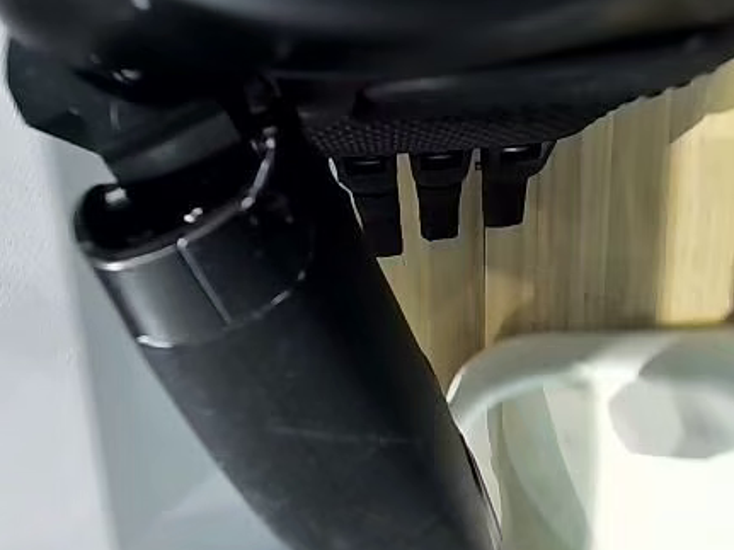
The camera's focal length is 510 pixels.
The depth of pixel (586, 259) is 198 millimeters.
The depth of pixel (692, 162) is 158 millimeters.
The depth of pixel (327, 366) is 58 millimeters.
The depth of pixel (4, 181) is 278 millimeters.
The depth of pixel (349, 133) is 70 millimeters.
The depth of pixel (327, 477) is 64 millimeters.
